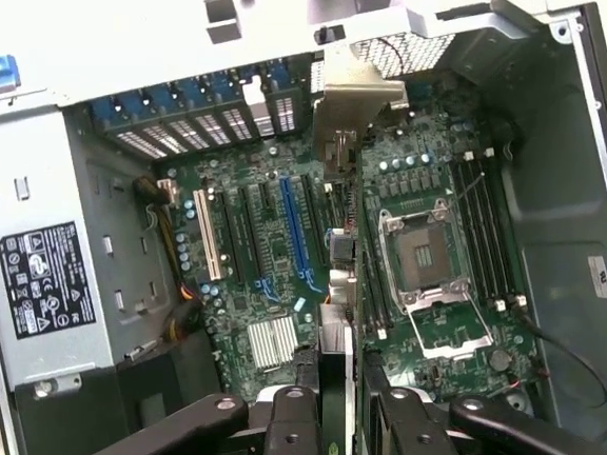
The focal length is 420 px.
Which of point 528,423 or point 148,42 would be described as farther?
point 148,42

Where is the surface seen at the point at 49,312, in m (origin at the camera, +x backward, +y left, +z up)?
(-0.256, 0.157, -0.052)

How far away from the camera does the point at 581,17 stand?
256mm

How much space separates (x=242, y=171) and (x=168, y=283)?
0.416ft

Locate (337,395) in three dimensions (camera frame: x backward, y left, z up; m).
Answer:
(-0.132, -0.011, -0.054)

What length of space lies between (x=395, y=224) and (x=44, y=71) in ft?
0.975

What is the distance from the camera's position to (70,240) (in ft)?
0.849

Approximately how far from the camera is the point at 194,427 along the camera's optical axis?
8.9 cm

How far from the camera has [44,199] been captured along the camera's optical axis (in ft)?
0.854

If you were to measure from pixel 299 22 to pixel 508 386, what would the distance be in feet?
1.350

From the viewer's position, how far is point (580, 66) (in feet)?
0.836

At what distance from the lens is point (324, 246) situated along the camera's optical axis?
0.397 m

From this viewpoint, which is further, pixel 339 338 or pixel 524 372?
pixel 524 372

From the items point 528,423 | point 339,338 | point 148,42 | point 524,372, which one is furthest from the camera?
point 148,42

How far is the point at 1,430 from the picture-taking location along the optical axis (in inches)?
9.87

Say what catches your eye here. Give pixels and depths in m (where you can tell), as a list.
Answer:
- gpu (338, 298)
- motherboard (421, 192): 0.400 m

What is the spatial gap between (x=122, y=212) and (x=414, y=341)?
0.927 feet

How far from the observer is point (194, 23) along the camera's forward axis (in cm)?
42.9
